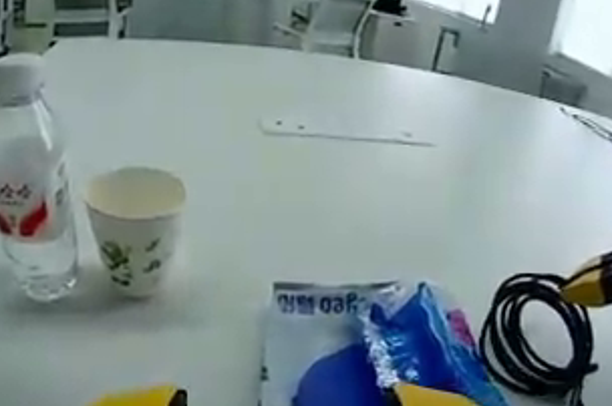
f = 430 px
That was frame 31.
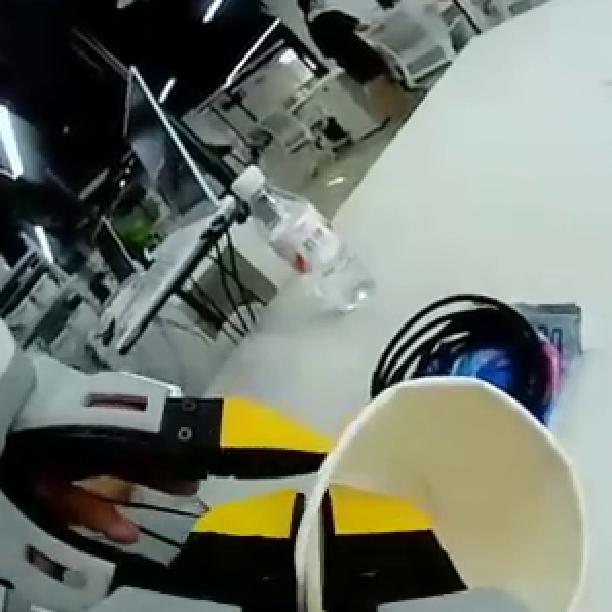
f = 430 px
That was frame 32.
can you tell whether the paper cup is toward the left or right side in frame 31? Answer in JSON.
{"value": "left"}

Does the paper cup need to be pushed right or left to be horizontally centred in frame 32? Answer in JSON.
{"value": "left"}

